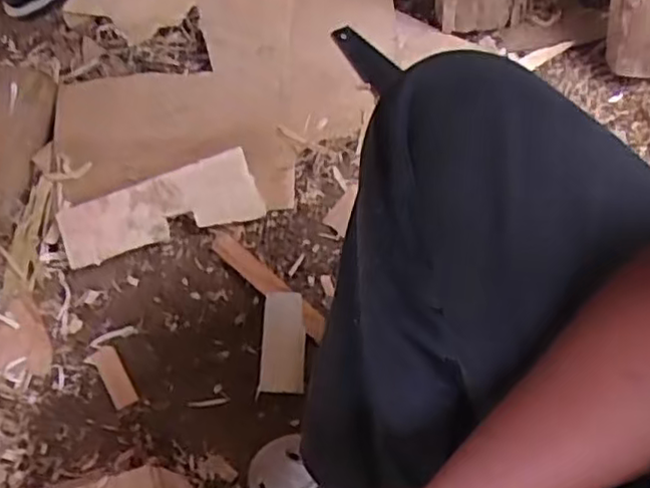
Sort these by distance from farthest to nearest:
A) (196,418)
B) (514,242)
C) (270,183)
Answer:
(270,183), (196,418), (514,242)

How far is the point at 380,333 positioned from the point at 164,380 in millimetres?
370

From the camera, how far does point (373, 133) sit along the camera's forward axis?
47.8 cm

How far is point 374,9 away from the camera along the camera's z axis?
3.033 ft

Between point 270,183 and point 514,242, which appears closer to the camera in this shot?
point 514,242

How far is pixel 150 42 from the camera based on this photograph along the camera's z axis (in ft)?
3.176

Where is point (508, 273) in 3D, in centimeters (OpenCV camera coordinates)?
(11.0, 1.8, 40.5)

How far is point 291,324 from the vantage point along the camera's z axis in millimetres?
729

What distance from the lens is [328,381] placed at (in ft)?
1.874

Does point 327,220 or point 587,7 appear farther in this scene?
point 587,7

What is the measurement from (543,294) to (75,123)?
0.676m

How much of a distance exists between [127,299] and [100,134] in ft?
0.719

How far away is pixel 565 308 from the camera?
15.34 inches

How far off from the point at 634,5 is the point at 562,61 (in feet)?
0.368

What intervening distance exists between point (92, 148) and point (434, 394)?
0.590 metres

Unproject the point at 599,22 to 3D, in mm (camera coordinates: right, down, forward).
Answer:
(369, -297, 897)

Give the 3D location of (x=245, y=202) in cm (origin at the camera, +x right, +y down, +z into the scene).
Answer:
(-9.4, -4.9, 80.8)

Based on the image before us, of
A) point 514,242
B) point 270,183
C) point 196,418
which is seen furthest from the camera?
point 270,183

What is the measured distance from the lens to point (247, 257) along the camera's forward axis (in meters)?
0.792

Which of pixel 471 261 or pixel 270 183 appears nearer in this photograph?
pixel 471 261

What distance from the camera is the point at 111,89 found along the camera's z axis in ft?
2.926

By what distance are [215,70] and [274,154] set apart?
0.525 feet

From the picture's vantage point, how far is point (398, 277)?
453 mm
